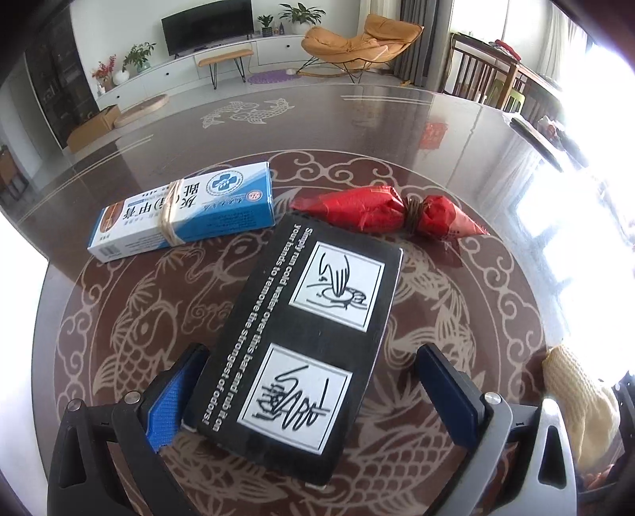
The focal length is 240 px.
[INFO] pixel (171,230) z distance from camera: 5.2 in.
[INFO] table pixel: (397,131)
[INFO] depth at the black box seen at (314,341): 3.4 in.
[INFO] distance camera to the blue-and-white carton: 5.1 in.
